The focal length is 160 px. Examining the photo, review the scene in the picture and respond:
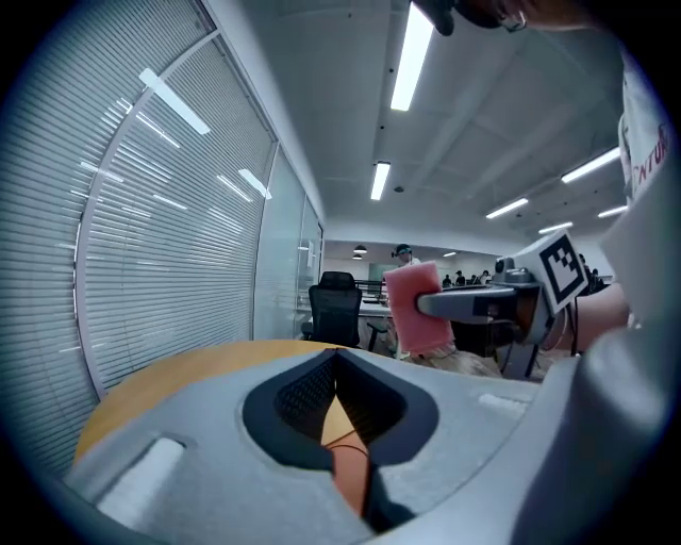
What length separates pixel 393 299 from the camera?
0.187 m

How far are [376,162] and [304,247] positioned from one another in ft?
8.274

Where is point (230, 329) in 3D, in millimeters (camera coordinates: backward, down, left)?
(-941, 400, 742)

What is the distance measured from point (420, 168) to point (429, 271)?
4267 millimetres

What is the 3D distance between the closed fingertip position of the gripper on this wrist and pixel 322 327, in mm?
1454

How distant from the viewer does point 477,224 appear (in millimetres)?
4343

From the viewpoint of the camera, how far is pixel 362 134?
2.388 m

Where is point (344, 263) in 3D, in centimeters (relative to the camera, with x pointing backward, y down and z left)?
(-535.0, -25.8, -17.4)

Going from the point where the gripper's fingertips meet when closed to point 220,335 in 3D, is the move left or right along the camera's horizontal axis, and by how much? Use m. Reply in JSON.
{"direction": "left", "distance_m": 0.758}

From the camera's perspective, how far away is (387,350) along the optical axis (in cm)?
248.9

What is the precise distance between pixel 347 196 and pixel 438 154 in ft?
8.355

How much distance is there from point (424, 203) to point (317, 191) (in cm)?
330.8

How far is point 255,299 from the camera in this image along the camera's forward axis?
1.258m

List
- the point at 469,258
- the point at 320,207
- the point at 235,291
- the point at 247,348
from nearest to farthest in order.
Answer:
the point at 247,348 → the point at 235,291 → the point at 320,207 → the point at 469,258

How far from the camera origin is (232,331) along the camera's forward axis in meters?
0.961

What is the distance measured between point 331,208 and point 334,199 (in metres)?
0.269

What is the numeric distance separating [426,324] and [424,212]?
5.274 metres

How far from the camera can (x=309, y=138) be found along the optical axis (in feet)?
7.441

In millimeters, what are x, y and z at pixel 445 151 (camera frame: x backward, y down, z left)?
(-2524, -2497, -2217)

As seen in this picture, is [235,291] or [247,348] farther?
[235,291]

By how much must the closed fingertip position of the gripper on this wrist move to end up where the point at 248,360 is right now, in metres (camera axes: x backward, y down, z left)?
(-0.453, 0.316, 0.382)

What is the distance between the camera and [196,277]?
0.676 m

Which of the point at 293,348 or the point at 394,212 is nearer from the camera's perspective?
the point at 293,348

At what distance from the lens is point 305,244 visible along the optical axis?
2770mm

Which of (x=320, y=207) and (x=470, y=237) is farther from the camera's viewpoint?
(x=470, y=237)

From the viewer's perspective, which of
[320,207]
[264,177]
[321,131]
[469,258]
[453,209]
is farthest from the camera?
[469,258]

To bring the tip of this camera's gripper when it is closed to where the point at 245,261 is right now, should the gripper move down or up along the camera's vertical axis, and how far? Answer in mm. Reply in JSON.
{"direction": "up", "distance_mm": 127}
